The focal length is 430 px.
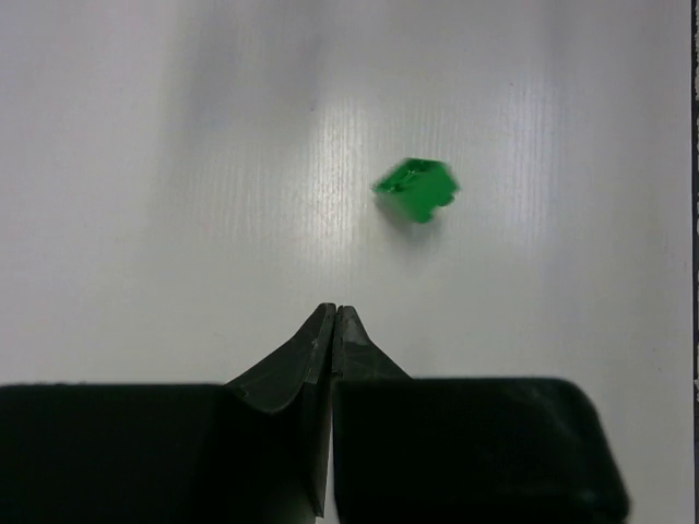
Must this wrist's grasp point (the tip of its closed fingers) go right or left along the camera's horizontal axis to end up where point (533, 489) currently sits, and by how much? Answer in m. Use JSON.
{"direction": "right", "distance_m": 0.018}

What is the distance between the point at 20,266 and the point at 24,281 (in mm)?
10

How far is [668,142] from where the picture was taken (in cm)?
28.8

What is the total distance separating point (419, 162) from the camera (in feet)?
0.896

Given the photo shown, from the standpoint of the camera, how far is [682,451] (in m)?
0.277

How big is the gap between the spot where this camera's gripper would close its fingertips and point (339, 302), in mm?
133

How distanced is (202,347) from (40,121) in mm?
191

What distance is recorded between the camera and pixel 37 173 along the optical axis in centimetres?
28.7

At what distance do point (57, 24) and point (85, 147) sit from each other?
0.090 metres

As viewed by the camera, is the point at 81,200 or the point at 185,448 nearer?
the point at 185,448

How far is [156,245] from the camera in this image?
11.20 inches

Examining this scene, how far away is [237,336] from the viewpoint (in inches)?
11.06

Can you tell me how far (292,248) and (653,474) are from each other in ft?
0.917

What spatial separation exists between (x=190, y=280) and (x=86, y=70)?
16.4 centimetres

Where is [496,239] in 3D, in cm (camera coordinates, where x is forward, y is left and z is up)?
(28.5, -9.6, 1.9)

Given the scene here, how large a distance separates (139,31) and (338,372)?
0.313 meters

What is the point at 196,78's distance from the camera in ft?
0.955

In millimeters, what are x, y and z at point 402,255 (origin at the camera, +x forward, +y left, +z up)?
(284, -33, 8)

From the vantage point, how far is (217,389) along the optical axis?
3.6 centimetres

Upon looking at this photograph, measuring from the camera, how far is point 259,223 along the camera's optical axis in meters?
0.285

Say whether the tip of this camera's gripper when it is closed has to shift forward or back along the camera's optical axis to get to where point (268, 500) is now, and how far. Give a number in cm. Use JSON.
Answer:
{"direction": "back", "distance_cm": 9.5}

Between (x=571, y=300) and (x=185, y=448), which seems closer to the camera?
(x=185, y=448)

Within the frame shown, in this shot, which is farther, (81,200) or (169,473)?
(81,200)

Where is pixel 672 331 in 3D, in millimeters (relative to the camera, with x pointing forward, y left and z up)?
(281, -213, -42)

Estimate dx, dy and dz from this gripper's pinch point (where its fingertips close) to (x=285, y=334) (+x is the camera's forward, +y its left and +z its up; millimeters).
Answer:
(132, 38, -28)
